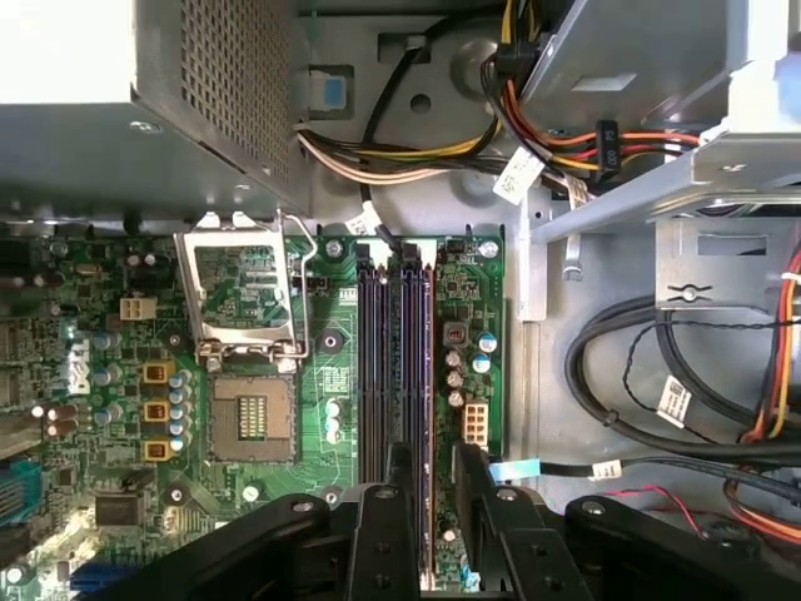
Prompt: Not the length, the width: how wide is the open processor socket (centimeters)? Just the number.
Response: 4.0

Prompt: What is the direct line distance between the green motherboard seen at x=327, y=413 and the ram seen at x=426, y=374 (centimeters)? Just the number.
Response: 5.2

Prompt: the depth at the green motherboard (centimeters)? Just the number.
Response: 22.9

